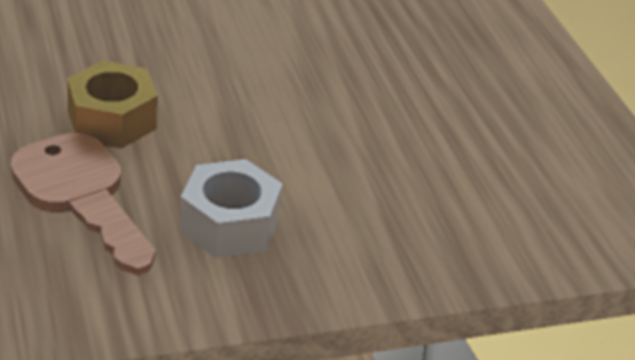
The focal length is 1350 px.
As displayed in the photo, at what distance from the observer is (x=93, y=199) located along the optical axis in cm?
29.1

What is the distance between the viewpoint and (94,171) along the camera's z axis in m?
0.298

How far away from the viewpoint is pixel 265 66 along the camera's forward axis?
13.44 inches

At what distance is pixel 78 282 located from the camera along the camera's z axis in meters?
0.275

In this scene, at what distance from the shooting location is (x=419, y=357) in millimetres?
865

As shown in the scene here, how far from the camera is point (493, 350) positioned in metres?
1.763

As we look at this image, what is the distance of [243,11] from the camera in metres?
0.361

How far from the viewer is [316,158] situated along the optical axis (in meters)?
0.314
